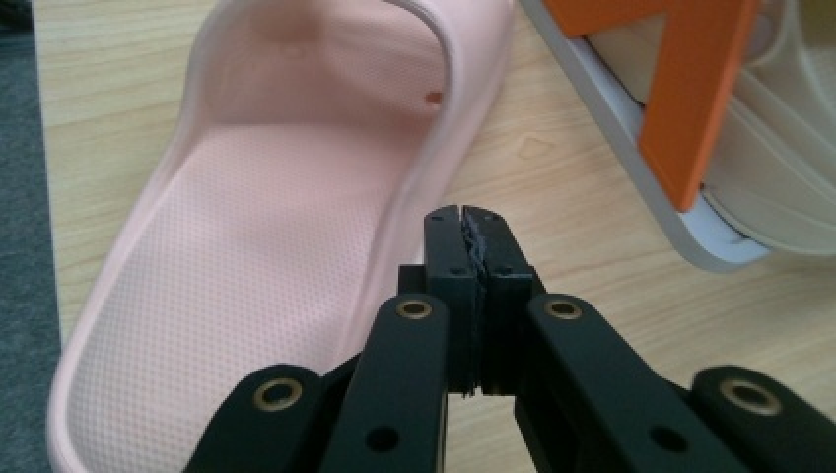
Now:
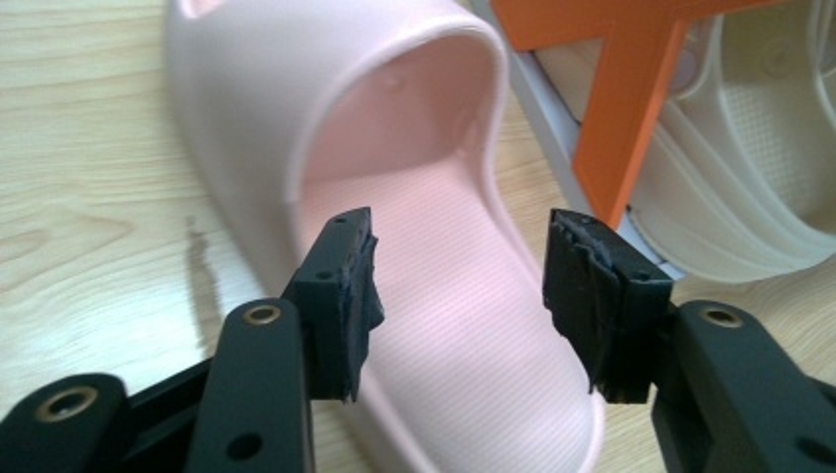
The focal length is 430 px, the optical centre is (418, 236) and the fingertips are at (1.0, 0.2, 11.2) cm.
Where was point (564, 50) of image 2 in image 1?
[621, 31]
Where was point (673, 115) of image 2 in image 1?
[748, 84]
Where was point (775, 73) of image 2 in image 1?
out of view
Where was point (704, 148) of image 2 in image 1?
[787, 115]
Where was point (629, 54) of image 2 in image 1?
[698, 25]
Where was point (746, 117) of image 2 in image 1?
[831, 78]
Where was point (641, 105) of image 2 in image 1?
[714, 77]
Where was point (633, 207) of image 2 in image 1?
[707, 184]
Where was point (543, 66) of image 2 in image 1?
[597, 50]
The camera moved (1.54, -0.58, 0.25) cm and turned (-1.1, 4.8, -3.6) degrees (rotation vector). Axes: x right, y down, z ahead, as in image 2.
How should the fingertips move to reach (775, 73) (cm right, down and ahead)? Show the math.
Same point in image 1: out of view, so can't triangulate
Depth by eye ≈ 20.2 cm
Right of the camera ≈ 17.0 cm
Down from the camera ≈ -7.8 cm
Offset = (right, down, depth) − fingertips = (17.0, -7.8, 20.2) − (1.0, 0.2, 11.2) = (16.0, -8.0, 9.0) cm
Is that point where the fingertips would close? no
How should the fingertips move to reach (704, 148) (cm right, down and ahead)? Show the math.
Same point in image 1: (787, 115)
Lens distortion: small
Without the rotation = (787, 115) rotated by (1.1, -4.8, 3.6) degrees = (737, 135)
Disparity in x = 737 − 704 = 33 px
Pixels from centre = 737 − 418 = 319 px
Depth = (focal length × move right − pixels from centre × move ahead) / disparity = (430 × 1.54 − 319 × 0.25) / 33 = (662.2 − 79.75) / 33 = 582.45 / 33 = 17.7 cm
Right of the camera ≈ 12.0 cm
Down from the camera ≈ -3.6 cm
Offset = (right, down, depth) − fingertips = (12.0, -3.6, 17.7) − (1.0, 0.2, 11.2) = (11.0, -3.8, 6.5) cm
Is that point where the fingertips would close? no
